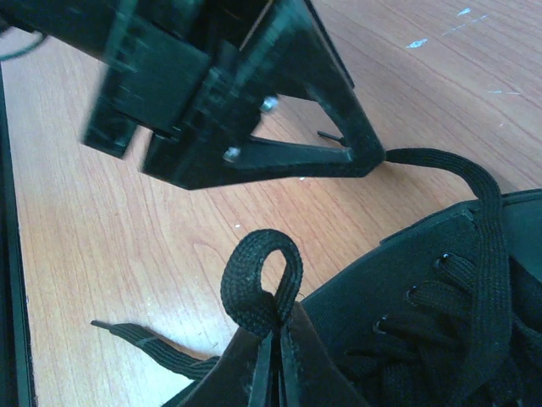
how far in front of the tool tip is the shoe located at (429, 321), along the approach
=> about 0.011 metres
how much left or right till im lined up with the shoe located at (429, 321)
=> 0.051 metres to the right
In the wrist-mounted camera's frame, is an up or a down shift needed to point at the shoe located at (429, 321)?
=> down
